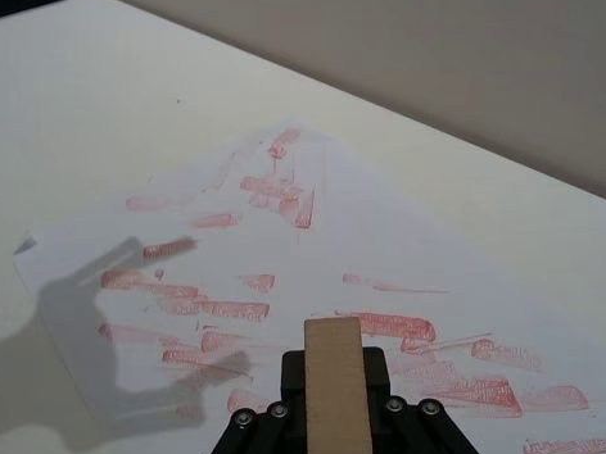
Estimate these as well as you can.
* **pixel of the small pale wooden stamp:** (335, 389)
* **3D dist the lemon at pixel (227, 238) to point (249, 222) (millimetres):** no lemon in view
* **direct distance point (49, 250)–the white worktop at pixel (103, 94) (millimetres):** 169
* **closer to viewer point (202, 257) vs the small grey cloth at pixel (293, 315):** small grey cloth not found
